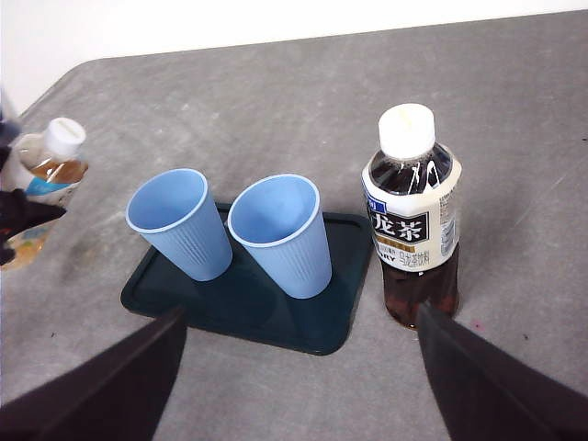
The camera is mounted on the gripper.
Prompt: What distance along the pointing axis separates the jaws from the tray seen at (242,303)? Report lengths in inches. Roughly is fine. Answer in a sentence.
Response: Moving straight along its axis, the tool tip reaches the level of the tray seen at (242,303) after 10 in.

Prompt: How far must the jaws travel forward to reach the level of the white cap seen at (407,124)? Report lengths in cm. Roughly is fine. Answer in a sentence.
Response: Only counting the approach direction, the white cap seen at (407,124) is forward of the fingertip plane by 13 cm.

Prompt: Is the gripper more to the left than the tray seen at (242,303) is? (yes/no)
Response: no

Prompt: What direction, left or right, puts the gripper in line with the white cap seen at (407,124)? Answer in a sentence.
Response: From the hand's current position, the white cap seen at (407,124) is to the right.

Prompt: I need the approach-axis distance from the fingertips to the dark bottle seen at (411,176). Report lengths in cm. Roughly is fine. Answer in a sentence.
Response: The along-axis distance from the fingertips to the dark bottle seen at (411,176) works out to 13 cm.

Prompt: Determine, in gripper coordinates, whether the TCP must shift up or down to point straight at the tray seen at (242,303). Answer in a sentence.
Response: In the gripper frame, pointing straight at the tray seen at (242,303) requires the gripper to move down.

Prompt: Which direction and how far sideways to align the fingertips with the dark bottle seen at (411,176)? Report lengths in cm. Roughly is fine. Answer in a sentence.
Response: The arm's lateral step to align the jaws with the dark bottle seen at (411,176) is 6 cm to the right.

